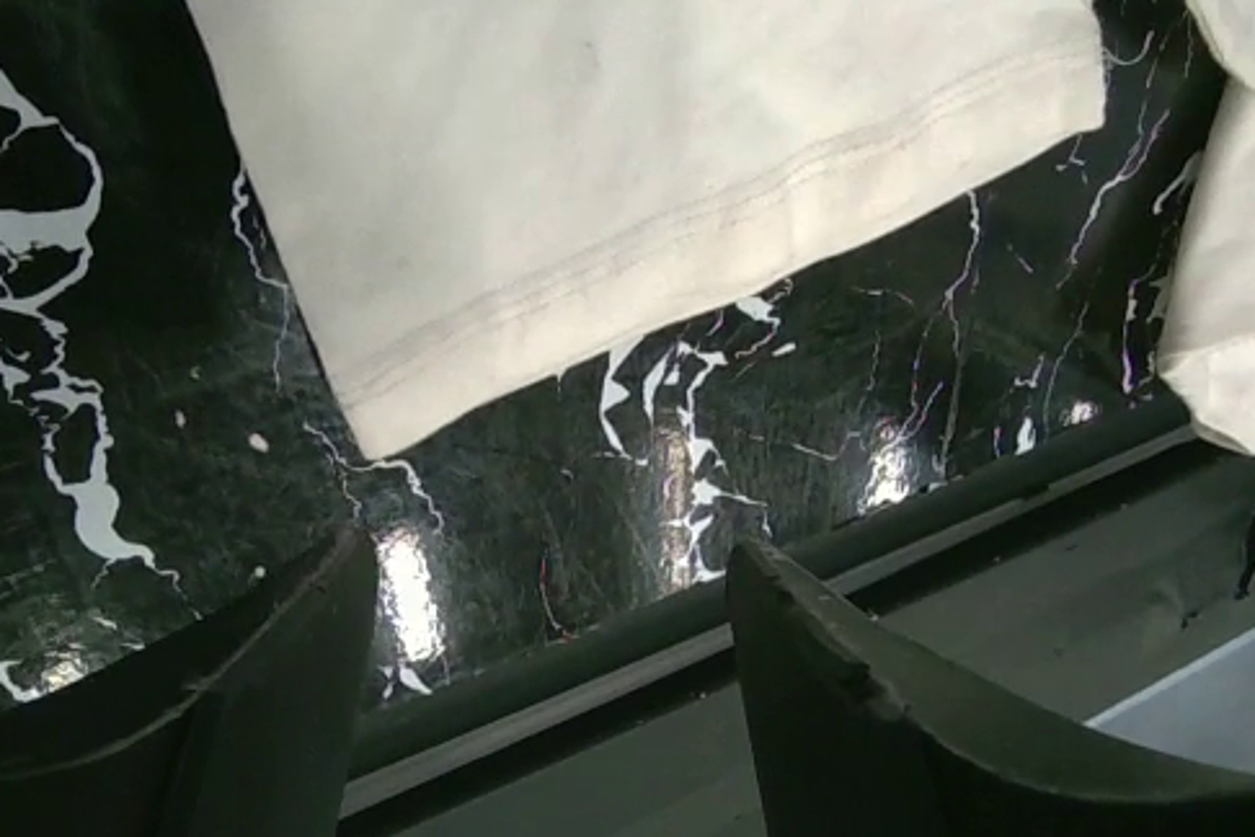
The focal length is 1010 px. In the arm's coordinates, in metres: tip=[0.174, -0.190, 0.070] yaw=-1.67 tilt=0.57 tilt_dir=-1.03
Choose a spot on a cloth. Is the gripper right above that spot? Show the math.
Cloth: pixel (574, 73)
Where the gripper would land: (419, 397)
Offset right in the picture ≈ 0.032 m
Offset up in the picture ≈ 0.057 m
Picture right, in the arm's axes = (cos(yaw), sin(yaw)) = (cos(-1.67), sin(-1.67)) = (-0.099, -0.995)
Picture up, in the arm's axes = (-sin(yaw), cos(yaw)) = (0.995, -0.099)
Move = offset right × picture right + offset up × picture up = 0.032 × (-0.099, -0.995) + 0.057 × (0.995, -0.099) = (0.054, -0.037) m
Goal = tip + move = (0.174, -0.190) + (0.054, -0.037) = (0.228, -0.227) m
Distance to move = √(0.054² + (-0.037)²) = 0.065 m
Lined up (within 0.02 m)? 0.065 ≥ 0.02, so no
